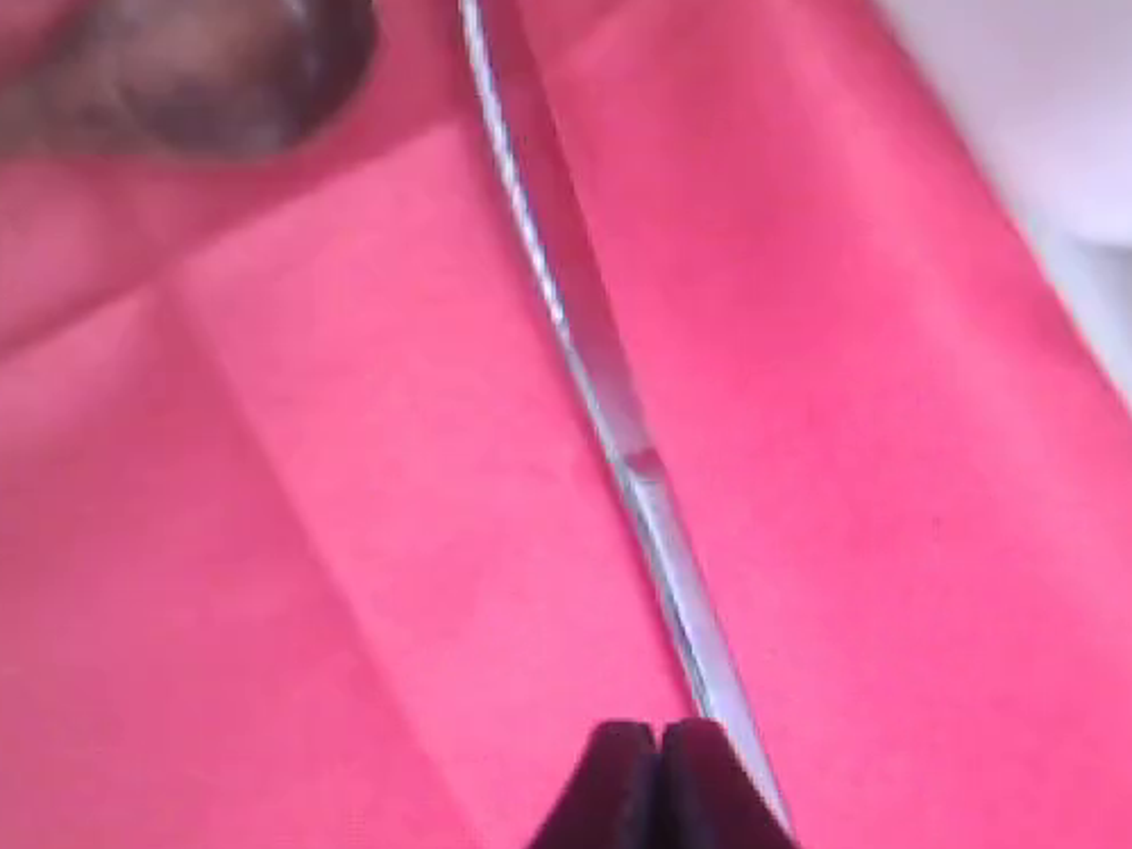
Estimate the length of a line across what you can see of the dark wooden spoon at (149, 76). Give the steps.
True size: about 6.6 cm
Edge pixels: (9, 82), (369, 68)
Size in pixels = sqrt((369 - 9)^2 + (82 - 68)^2) = 360 px
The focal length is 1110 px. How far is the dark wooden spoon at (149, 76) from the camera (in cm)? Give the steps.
Distance from the camera = focal length * true size / size in pixels = 1110 * 6.6 / 360 = 20.4 cm
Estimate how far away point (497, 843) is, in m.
0.214
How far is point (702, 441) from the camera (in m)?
0.207
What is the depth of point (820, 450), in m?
0.207
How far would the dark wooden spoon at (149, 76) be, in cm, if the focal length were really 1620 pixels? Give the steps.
Distance from the camera = focal length * true size / size in pixels = 1620 * 6.6 / 360 = 29.7 cm
